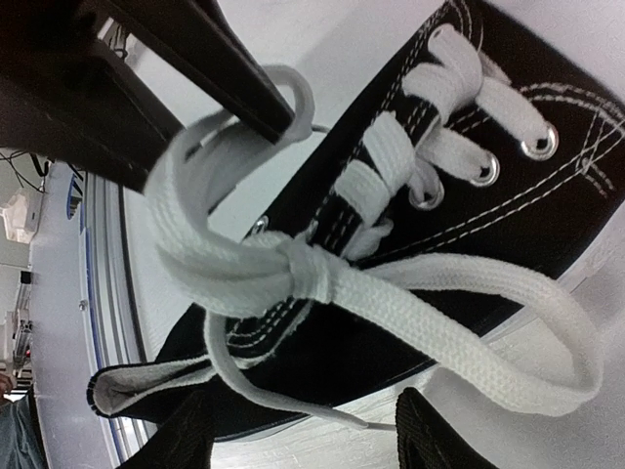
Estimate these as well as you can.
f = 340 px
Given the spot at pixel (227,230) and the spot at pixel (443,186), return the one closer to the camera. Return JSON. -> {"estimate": "spot at pixel (443,186)"}
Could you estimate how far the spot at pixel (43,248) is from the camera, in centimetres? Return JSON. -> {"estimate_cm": 50.4}
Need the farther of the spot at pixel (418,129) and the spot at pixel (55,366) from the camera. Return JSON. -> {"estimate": "spot at pixel (55,366)"}
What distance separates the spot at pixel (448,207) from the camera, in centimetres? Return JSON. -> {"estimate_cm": 7.8}
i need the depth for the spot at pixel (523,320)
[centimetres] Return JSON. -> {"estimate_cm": 8.7}
